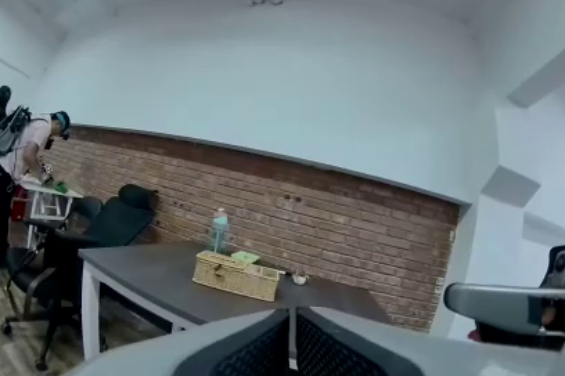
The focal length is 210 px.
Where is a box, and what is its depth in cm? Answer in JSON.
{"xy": [236, 273], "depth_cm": 72.6}
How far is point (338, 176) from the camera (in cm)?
133.5
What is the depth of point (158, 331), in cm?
124.0
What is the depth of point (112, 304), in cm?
128.2
